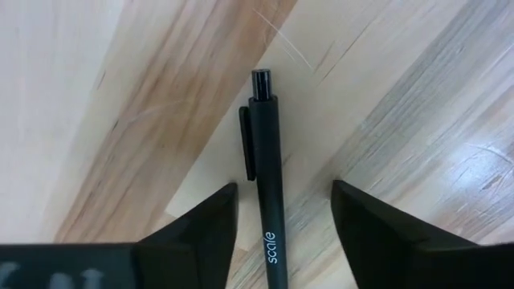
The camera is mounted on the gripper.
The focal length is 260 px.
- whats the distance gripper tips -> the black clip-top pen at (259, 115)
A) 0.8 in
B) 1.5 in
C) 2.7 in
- B
